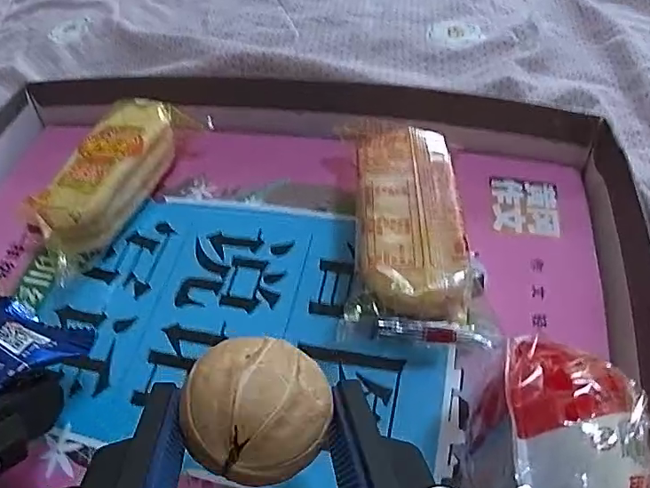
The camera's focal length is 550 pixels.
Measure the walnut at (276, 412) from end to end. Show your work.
True size ≈ 3.2 cm
Endpoints: (179, 412), (333, 412)
Apparent size = 333 − 179 = 154 px
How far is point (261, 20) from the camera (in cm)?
33.6
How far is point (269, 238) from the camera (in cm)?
21.9
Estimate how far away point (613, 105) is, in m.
0.25
